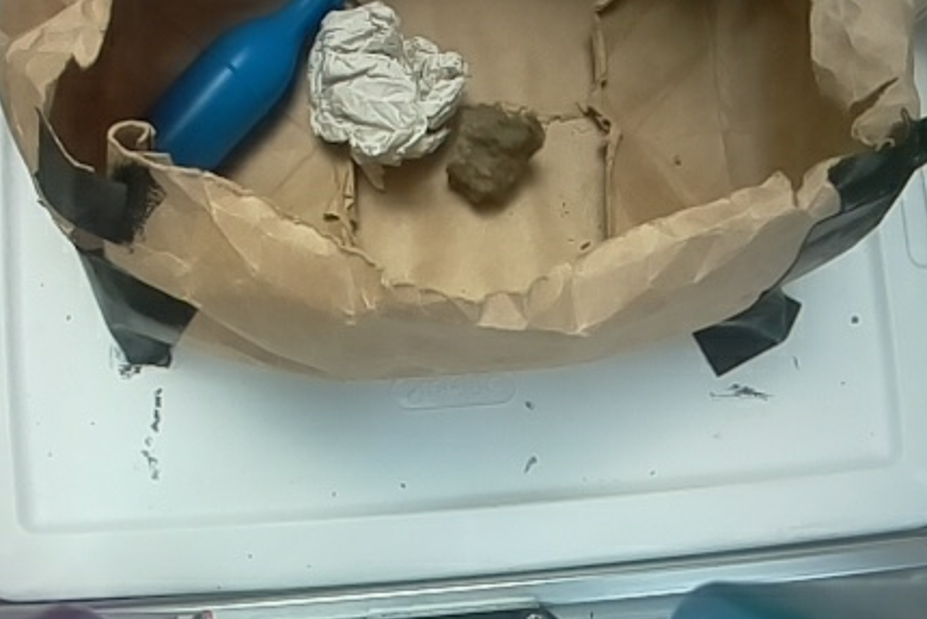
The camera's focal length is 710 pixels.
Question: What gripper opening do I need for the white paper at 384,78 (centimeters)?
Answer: That'd be about 6 cm.

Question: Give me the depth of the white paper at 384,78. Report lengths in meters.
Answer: Approximately 0.26 m.

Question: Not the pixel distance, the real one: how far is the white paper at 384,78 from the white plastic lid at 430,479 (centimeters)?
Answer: 15 cm or so.

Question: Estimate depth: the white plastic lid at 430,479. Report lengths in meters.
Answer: Around 0.28 m.

